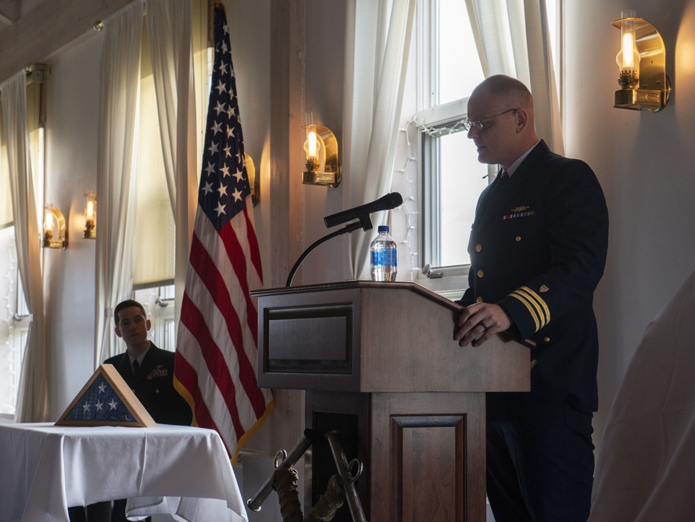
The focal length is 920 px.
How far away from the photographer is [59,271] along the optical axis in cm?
751

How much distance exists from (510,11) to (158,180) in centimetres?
351

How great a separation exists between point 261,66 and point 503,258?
9.99ft

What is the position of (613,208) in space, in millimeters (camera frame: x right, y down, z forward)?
(864, -170, 3010)

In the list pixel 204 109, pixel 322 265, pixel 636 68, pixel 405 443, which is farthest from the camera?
pixel 204 109

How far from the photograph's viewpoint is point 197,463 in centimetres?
347

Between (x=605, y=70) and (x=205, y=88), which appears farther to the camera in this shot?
(x=205, y=88)

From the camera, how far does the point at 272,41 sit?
495cm

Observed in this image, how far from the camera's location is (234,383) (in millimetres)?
4772

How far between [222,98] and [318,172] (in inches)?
35.9

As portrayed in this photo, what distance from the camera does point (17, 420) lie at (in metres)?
7.34

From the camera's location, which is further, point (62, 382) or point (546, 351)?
point (62, 382)

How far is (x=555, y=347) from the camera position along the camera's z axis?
2.29 m

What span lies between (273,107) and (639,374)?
437 centimetres

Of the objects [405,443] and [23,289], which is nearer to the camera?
[405,443]

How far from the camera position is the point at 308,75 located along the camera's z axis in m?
4.80

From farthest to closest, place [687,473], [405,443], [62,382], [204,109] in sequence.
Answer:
[62,382] > [204,109] > [405,443] > [687,473]

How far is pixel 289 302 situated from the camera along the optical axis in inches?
84.5

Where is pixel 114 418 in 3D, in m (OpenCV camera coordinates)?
(-0.90, 0.61, 3.56)

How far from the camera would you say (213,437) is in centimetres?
352

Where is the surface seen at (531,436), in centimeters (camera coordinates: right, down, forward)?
(44, 42, 223)

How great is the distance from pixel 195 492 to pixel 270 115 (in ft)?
7.45

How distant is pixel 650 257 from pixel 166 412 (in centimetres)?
286
